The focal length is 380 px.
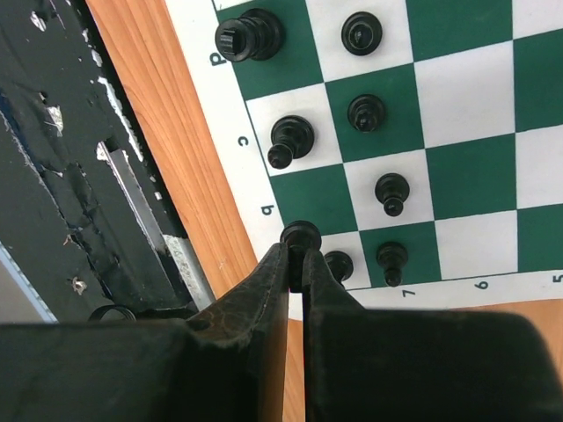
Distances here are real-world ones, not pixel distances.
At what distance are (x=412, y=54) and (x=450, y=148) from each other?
0.142ft

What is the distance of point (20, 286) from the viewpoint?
26.2 centimetres

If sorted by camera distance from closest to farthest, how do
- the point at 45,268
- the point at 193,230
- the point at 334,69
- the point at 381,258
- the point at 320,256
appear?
the point at 320,256, the point at 334,69, the point at 381,258, the point at 193,230, the point at 45,268

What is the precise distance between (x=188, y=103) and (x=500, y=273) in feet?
0.57

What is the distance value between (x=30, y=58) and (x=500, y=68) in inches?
8.22

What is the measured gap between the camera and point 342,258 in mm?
195

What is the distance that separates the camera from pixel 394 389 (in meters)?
0.03

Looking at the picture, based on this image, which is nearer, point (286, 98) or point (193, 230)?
point (286, 98)

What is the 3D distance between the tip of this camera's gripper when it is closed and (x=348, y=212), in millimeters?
48

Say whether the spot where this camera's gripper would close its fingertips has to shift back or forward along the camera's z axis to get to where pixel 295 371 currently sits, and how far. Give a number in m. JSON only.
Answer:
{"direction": "back", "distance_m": 0.099}

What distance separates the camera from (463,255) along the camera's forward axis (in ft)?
0.60

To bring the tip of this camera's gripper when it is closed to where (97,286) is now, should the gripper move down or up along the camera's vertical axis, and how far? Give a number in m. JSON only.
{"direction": "down", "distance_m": 0.030}

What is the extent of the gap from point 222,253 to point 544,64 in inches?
6.91

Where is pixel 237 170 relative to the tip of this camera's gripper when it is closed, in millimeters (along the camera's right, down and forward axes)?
(-27, -37, 38)

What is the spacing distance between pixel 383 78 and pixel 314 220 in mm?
76

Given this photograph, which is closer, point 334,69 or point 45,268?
point 334,69

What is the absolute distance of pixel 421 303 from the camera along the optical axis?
0.20m

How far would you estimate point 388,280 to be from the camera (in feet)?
0.58

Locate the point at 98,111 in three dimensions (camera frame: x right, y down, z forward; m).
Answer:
(-0.089, -0.049, 0.191)

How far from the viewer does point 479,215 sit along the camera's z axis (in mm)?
170

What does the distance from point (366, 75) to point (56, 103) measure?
5.95 inches

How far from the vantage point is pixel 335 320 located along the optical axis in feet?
0.11

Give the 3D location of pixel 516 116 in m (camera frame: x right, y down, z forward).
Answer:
(0.097, -0.039, 0.147)

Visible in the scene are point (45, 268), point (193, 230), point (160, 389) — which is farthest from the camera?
point (45, 268)

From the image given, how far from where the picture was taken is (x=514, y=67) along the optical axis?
0.455 ft

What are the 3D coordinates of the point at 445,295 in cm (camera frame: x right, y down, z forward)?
(8.8, 4.6, 19.6)

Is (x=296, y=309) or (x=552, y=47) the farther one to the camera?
(x=552, y=47)
